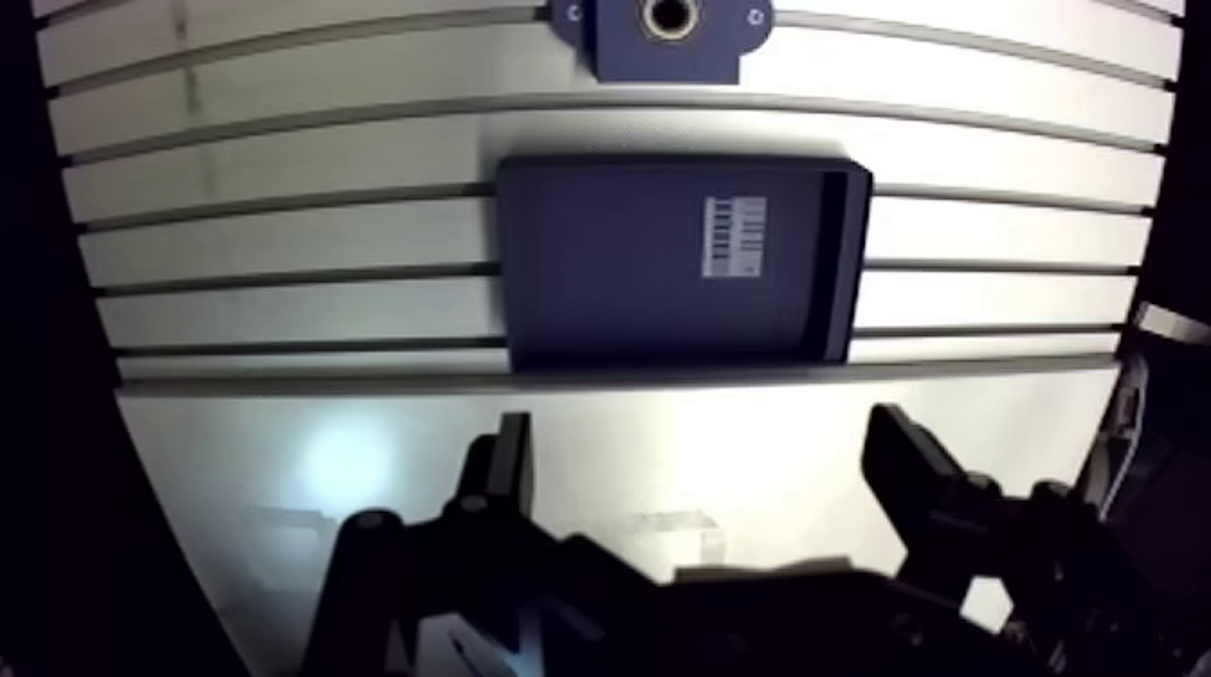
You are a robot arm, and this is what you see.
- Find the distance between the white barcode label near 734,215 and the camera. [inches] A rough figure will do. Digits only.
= 15
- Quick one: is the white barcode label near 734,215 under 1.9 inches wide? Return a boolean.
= true
